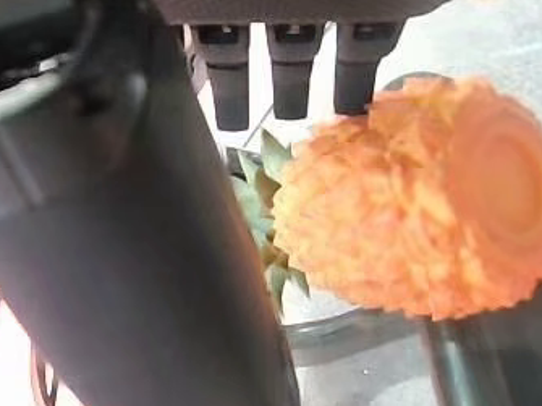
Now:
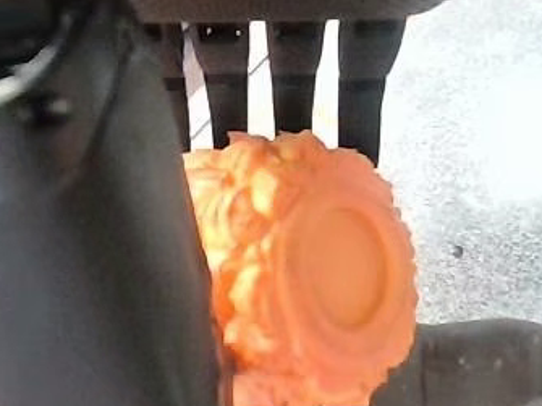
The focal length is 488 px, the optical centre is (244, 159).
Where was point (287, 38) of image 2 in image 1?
on the gripper
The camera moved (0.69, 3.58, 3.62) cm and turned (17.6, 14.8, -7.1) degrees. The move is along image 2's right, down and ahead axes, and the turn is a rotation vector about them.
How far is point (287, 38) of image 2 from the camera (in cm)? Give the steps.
Same point in image 1: it moves with the camera, so can't triangulate
Estimated depth ≈ 11.6 cm
